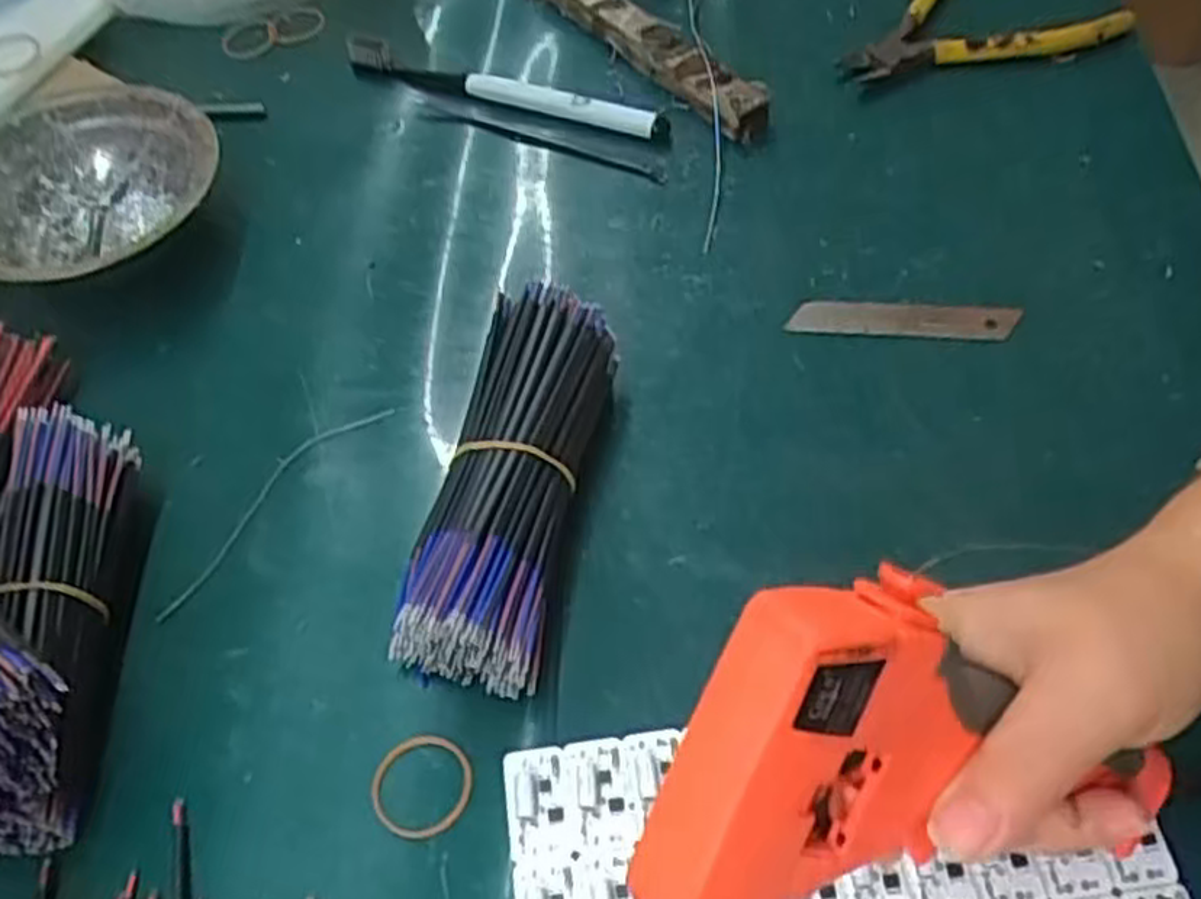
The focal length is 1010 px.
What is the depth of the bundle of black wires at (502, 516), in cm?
37.2
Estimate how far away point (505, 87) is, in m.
0.519
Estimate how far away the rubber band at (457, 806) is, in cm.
33.6
